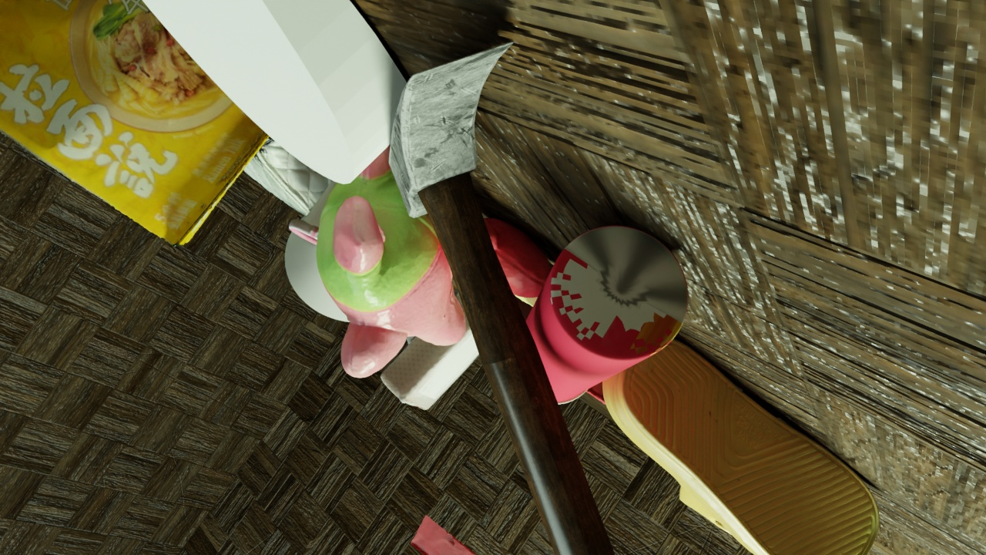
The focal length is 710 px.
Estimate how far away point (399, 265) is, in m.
0.516
